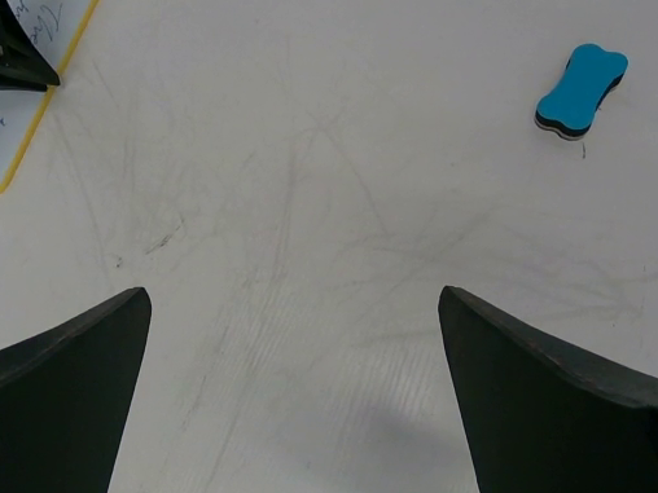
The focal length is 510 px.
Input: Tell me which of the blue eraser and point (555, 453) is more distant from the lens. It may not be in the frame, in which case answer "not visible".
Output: blue eraser
